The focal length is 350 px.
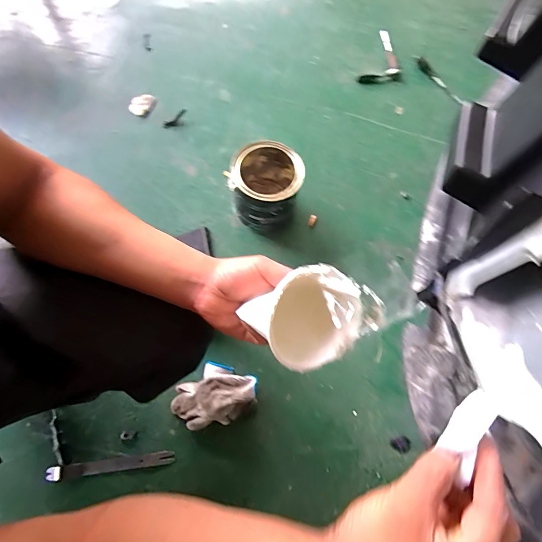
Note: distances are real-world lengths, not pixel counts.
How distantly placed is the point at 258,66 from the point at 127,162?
0.52 m

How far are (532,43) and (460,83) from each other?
68.3 centimetres

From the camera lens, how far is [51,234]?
37.2cm

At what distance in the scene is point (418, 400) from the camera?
0.62 meters

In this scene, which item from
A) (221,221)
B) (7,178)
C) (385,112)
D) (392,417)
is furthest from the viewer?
(385,112)

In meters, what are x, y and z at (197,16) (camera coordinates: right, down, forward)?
(-0.243, -0.844, 1.159)

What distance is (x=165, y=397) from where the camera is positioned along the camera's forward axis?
2.361 feet

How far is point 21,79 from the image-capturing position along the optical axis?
107.7cm

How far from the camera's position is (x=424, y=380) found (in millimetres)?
621

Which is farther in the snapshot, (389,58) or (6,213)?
(389,58)

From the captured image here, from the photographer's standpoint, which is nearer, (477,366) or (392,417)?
(477,366)

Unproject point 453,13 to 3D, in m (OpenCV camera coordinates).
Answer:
(0.673, -0.950, 1.287)

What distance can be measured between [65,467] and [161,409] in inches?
7.55

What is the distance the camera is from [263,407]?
741 millimetres

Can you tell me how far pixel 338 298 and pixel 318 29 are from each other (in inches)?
48.74

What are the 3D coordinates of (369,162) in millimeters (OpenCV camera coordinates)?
(284, -311, 1005)

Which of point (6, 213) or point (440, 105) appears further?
point (440, 105)

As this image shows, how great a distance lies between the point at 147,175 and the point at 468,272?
825 mm

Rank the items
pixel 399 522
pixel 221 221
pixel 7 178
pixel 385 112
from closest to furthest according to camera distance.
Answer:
pixel 399 522
pixel 7 178
pixel 221 221
pixel 385 112

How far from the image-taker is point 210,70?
108.5cm

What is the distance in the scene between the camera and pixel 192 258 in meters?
0.39

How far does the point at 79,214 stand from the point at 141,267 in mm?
86

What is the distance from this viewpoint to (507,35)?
53.8 cm
